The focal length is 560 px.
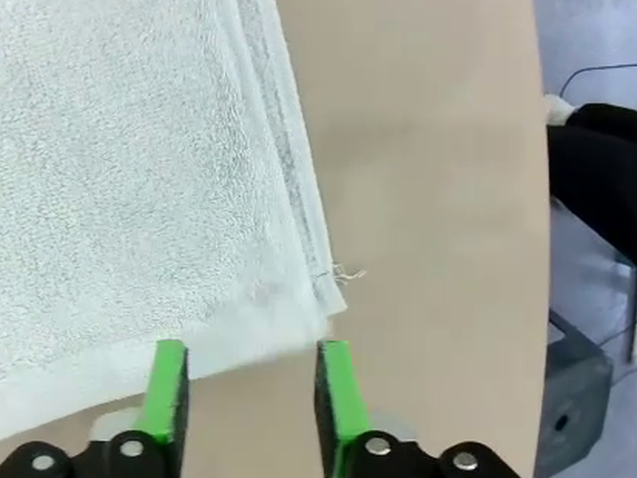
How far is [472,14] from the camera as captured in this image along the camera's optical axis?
0.208 m

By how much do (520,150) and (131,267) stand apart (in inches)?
6.52

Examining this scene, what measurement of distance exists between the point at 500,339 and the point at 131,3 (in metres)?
0.210

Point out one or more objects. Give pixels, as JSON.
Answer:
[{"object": "loose thread", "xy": [343, 275]}]

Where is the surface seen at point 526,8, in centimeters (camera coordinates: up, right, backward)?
(9.7, 9.2, -21.6)

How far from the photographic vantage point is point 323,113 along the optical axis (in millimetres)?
196

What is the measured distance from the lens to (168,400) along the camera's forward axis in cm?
11.4

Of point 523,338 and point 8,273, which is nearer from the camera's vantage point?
point 8,273

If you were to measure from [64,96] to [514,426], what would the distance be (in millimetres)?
258

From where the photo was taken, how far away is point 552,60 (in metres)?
1.286

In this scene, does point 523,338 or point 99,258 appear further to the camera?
point 523,338

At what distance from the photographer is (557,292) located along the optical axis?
4.768 feet

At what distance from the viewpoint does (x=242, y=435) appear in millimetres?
215

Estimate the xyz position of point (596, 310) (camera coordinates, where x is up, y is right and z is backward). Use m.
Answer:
(-0.219, 0.839, -1.535)

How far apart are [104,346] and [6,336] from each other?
0.036m

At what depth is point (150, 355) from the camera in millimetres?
194

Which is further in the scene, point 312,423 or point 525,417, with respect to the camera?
point 525,417

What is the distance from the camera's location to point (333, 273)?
212 mm
